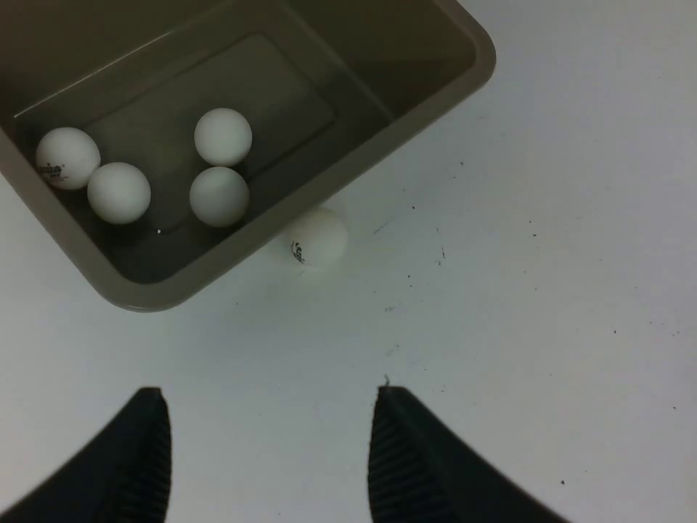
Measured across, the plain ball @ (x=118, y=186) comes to 40mm.
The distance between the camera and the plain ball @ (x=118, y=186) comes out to 414mm.
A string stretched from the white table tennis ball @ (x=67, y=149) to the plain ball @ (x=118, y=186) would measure 38mm.
